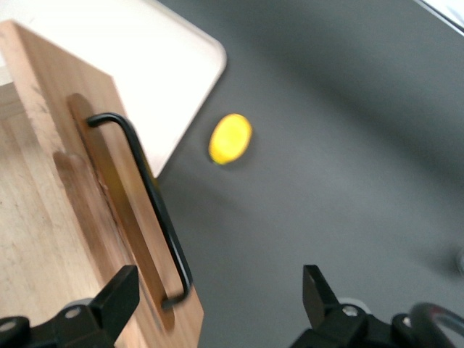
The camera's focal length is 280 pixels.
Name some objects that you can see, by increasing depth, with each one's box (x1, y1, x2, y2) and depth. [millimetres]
- wooden drawer: [0, 22, 203, 347], 181 mm
- yellow oval object: [209, 114, 252, 165], 436 mm
- white board: [0, 0, 226, 177], 461 mm

